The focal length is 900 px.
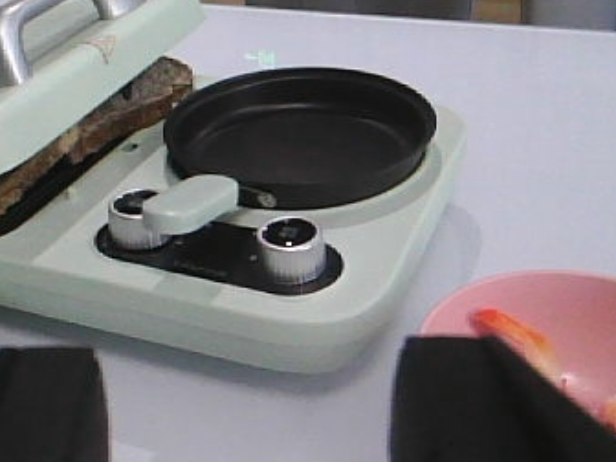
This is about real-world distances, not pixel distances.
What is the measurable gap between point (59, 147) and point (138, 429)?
0.18 metres

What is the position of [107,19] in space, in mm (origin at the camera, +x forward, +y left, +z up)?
(549, 125, 132)

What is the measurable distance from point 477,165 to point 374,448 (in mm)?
285

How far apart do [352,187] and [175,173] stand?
111mm

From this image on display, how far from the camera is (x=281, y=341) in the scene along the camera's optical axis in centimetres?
41.5

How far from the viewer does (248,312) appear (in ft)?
1.36

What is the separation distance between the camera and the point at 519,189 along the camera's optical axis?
24.44 inches

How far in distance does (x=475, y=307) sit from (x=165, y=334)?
148mm

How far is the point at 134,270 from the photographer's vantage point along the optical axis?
0.44 m

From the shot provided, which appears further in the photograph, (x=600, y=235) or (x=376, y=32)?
(x=376, y=32)

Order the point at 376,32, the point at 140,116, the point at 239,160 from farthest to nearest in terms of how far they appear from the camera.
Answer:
the point at 376,32 > the point at 140,116 > the point at 239,160

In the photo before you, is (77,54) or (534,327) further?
(77,54)

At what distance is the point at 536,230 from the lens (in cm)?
57.8

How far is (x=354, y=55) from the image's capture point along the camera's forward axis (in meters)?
0.85

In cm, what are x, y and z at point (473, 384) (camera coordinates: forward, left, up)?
(9.8, -1.7, -1.6)

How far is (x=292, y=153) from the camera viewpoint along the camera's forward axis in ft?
1.82

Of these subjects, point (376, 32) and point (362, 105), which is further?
point (376, 32)

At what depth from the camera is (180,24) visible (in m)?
0.59

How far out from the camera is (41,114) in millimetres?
459

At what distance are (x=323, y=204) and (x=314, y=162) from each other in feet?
0.21

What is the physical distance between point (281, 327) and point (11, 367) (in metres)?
0.30

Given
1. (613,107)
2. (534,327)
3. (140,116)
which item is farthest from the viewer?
(613,107)

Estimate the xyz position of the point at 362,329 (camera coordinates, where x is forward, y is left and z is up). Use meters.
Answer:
(0.422, -0.024, -0.045)
